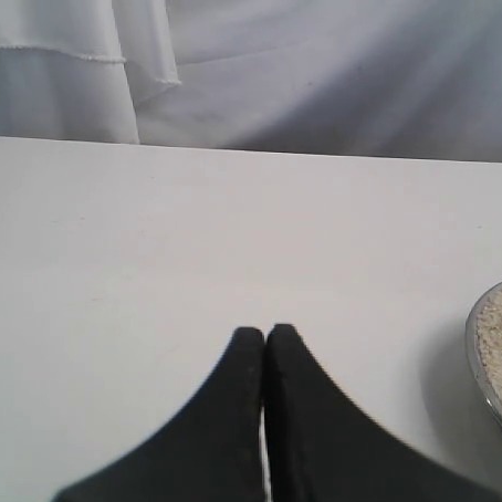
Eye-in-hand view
[request] Looking at the gripper, is the steel plate @ [484, 366] off to its left or its right?
[reply] Easy: right.
[request] would 10 cm of forward travel leave the gripper short of the steel plate @ [484, 366]
Yes or no?
[reply] yes
